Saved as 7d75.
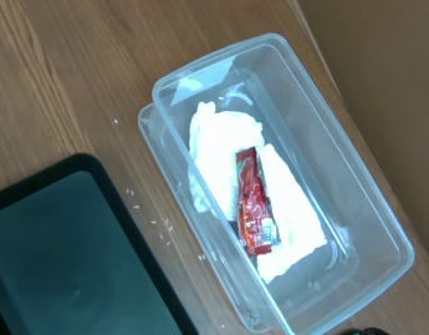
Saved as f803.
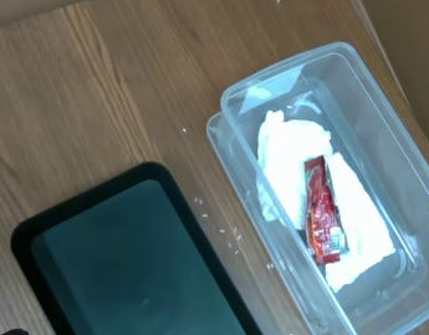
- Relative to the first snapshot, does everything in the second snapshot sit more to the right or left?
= right
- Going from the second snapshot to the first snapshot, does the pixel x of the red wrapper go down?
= yes
